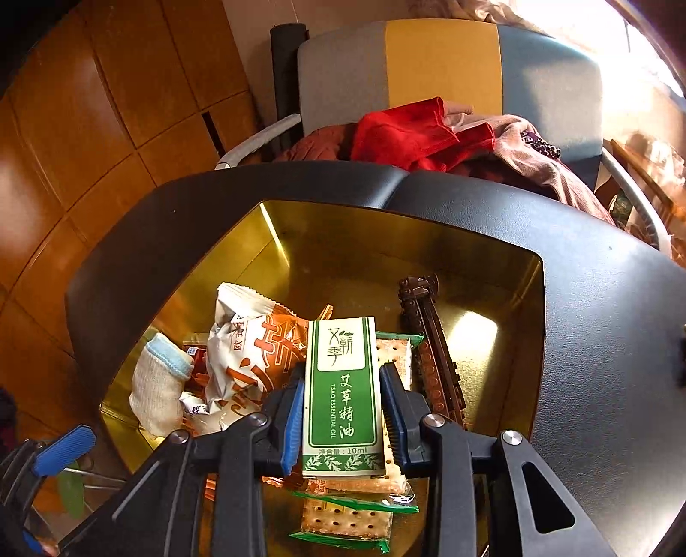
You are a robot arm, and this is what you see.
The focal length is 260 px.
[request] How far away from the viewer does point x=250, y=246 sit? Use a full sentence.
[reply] Point x=250, y=246 appears at a camera distance of 26.9 cm.
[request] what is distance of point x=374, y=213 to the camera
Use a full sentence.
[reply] Along the camera's viewing axis, point x=374, y=213 is 21.5 cm out.
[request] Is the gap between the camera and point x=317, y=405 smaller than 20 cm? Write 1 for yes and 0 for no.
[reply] 1
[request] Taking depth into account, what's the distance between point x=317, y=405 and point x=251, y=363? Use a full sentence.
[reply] A straight line from point x=317, y=405 to point x=251, y=363 would be 4.5 cm long.
